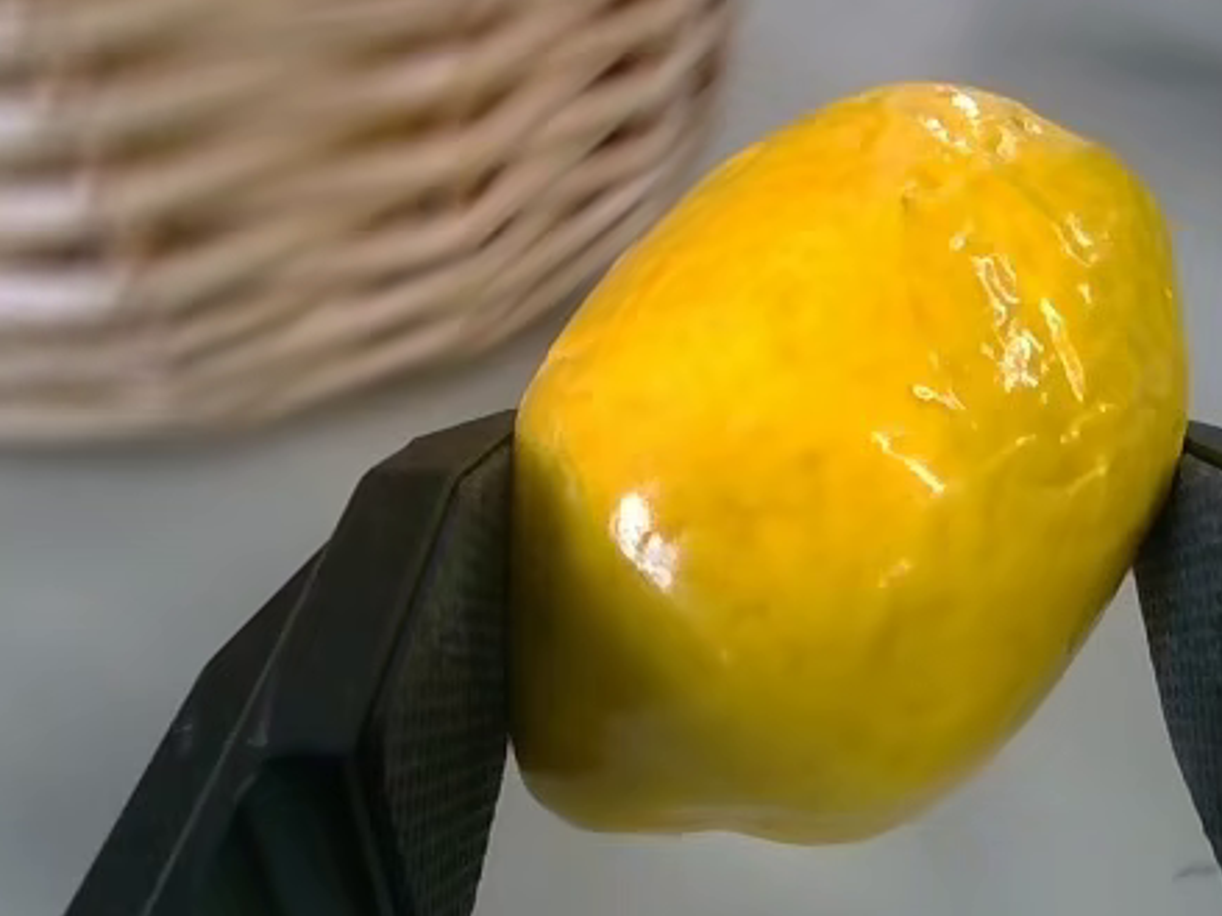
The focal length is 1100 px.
> Is the lemon too wide for a parallel gripper with a 5 in stroke? Return a boolean.
False
> Left or right: which way does the wicker basket @ (285,29) travel to reach the lemon in this shot?
Right
> Imagine the robot picked up the lemon and placed it at the wicker basket @ (285,29). Would it have moved the object closer to the camera or farther from the camera?
Farther
